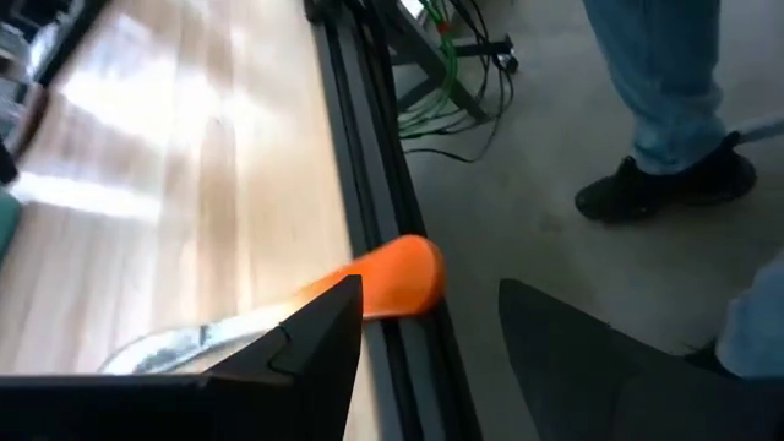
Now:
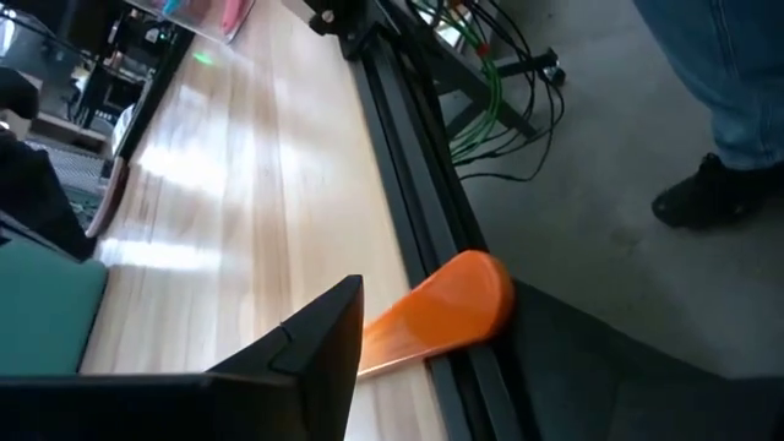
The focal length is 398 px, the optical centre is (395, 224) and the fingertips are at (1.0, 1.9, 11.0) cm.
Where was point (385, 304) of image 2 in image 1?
[328, 266]
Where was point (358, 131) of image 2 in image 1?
[314, 96]
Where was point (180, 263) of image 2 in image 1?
[113, 208]
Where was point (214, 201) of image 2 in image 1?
[156, 146]
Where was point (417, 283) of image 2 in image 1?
[359, 254]
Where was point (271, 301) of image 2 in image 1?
[215, 253]
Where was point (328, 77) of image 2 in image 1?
[289, 34]
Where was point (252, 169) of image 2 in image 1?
[202, 119]
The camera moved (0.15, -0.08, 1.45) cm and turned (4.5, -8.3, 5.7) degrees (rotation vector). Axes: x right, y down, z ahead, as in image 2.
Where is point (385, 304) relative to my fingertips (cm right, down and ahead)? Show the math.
Match in image 1: (328, 266)
Lens distortion: small
Corrected for the turn = (328, 266) rotated by (-4.5, 8.3, -5.7) degrees = (392, 301)
Parallax in x = 392 − 385 = 7 px, too small to triangulate
Depth by eye ≈ 13.0 cm
Right of the camera = (x − centre x) × depth / focal length = (385 − 395) × 13.0 / 398 = -0.3 cm
Down from the camera = (y − centre y) × depth / focal length = (304 − 224) × 13.0 / 398 = 2.6 cm
From the fingertips = (right, down, depth) − fingertips = (-0.3, 2.6, 13.0) − (1.0, 1.9, 11.0) = (-1.3, 0.7, 2.0) cm
Between the fingers? no
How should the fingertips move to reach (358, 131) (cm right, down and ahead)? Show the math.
Match in image 1: (314, 96)
Lens distortion: small
Corrected for the turn = (314, 96) rotated by (-4.5, 8.3, -5.7) degrees = (364, 137)
Parallax in x = 364 − 358 = 6 px, too small to triangulate
Depth by eye ≈ 17.4 cm
Right of the camera = (x − centre x) × depth / focal length = (358 − 395) × 17.4 / 398 = -1.6 cm
Down from the camera = (y − centre y) × depth / focal length = (131 − 224) × 17.4 / 398 = -4.1 cm
From the fingertips = (right, down, depth) − fingertips = (-1.6, -4.1, 17.4) − (1.0, 1.9, 11.0) = (-2.6, -6.0, 6.4) cm
Between the fingers? no
